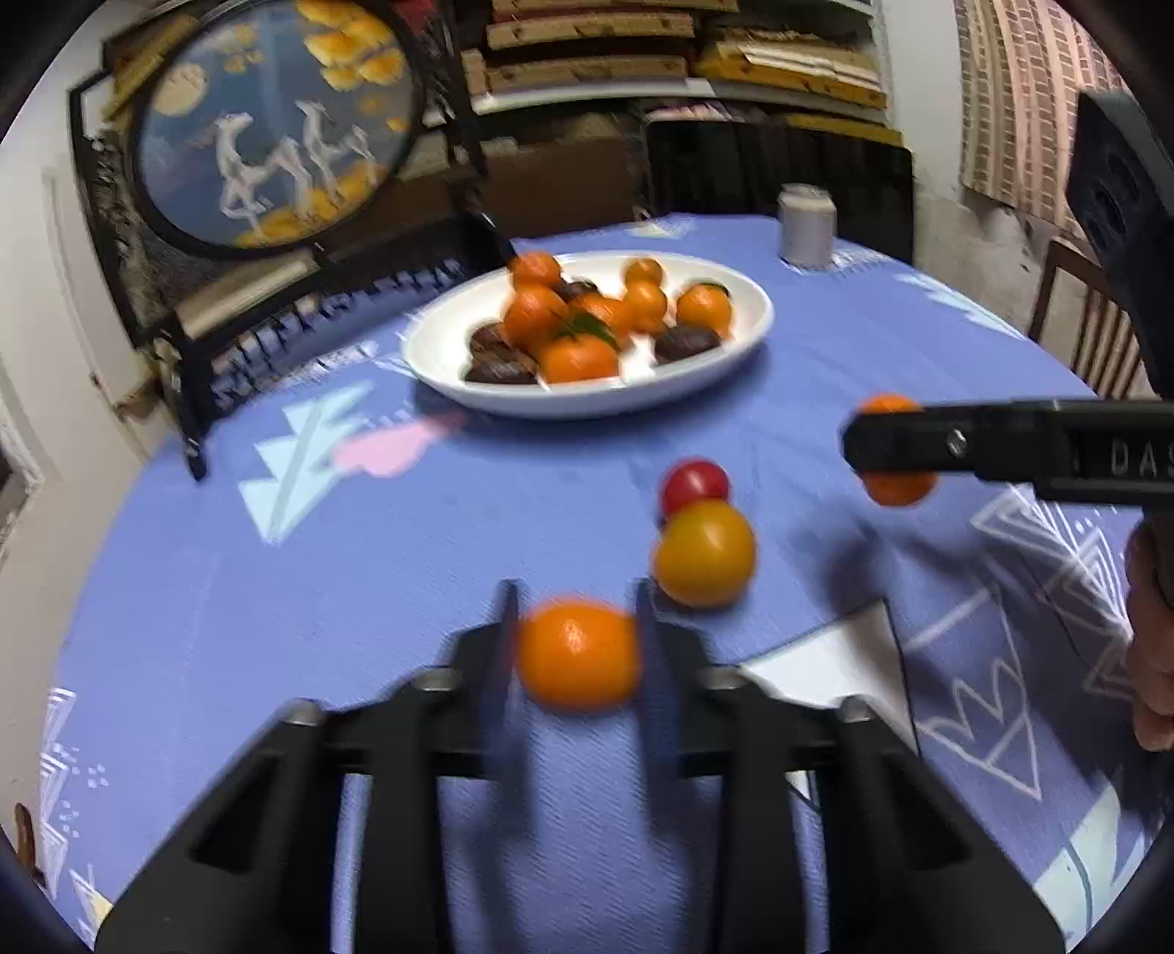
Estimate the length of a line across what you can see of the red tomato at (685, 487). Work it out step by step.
Physical size ≈ 2.9 cm
Opposite edges: (659, 497), (725, 473)
Size in the image = √((725 − 659)² + (497 − 473)²) = 70 px
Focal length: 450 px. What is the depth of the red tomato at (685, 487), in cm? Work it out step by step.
Distance = focal length × physical size / size in the image = 450 × 2.9 / 70 = 18.6 cm
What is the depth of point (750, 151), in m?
0.877
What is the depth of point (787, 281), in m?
0.388
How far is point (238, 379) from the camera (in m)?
0.331
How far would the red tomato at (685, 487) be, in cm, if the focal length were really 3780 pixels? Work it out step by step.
Distance = focal length × physical size / size in the image = 3780 × 2.9 / 70 = 156.6 cm
